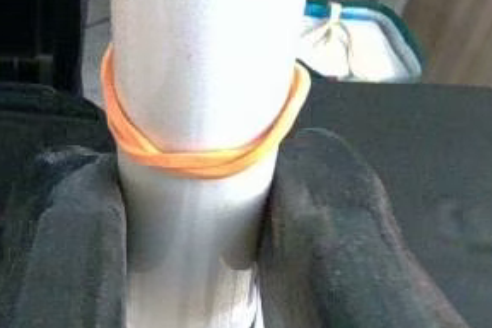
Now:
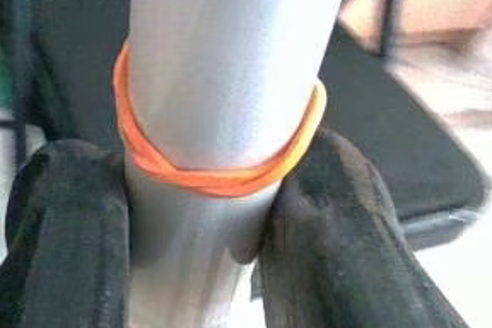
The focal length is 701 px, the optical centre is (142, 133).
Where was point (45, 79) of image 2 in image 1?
hidden
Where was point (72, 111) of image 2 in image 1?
hidden
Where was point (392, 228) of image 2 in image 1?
on the gripper
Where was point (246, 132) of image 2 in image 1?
moved
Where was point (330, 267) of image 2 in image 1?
on the gripper
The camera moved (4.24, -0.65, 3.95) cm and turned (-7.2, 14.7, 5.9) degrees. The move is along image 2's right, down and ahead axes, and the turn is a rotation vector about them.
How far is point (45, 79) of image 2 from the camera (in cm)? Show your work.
Same point in image 1: hidden, so can't triangulate
Depth ≈ 59.4 cm
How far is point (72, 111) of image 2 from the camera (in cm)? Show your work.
Same point in image 1: hidden, so can't triangulate
Depth ≈ 56.3 cm
